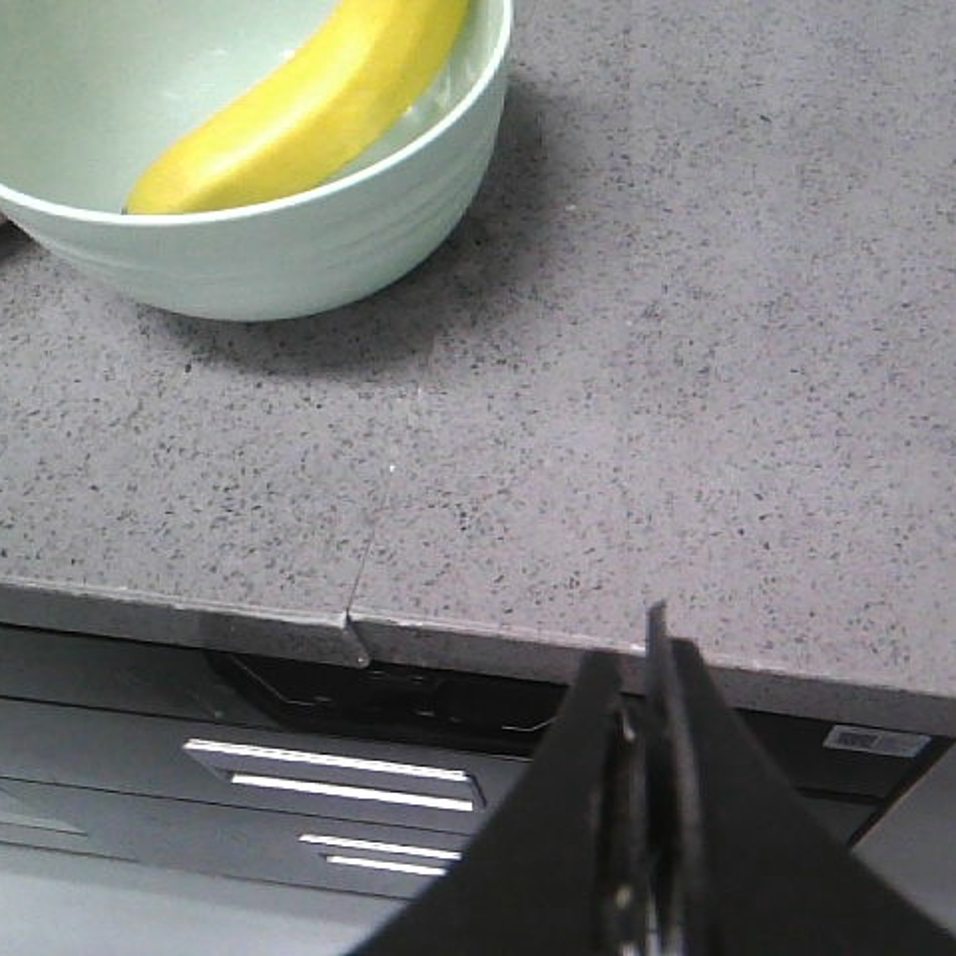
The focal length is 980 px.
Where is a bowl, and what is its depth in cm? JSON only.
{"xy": [104, 80], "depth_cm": 39.0}
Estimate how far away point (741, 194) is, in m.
0.429
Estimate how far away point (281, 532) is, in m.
0.335
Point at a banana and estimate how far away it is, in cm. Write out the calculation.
Location: (277, 140)
Edge pixels: (271, 75), (346, 162)
Size in the image = sqrt((346 - 271)**2 + (162 - 75)**2) = 115 px
Real size ~ 4.0 cm
Distance from the camera = focal length * real size / size in the image = 980 * 4.0 / 115 = 34.1 cm
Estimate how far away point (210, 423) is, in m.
0.359
